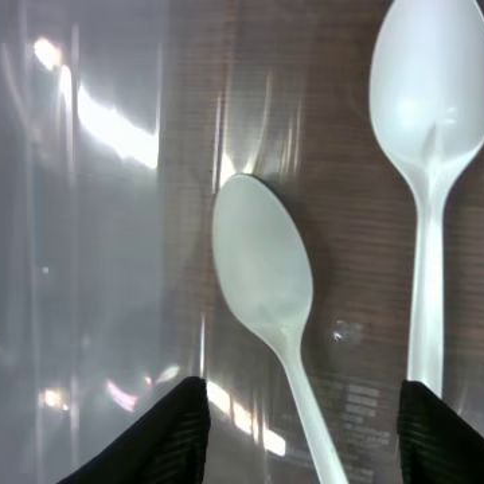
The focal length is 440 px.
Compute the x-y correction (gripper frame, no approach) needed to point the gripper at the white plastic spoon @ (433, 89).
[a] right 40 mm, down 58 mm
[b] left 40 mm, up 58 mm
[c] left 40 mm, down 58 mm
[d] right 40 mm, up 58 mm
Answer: [d] right 40 mm, up 58 mm
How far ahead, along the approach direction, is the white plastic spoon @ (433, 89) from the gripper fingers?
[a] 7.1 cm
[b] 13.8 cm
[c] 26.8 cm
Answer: [a] 7.1 cm
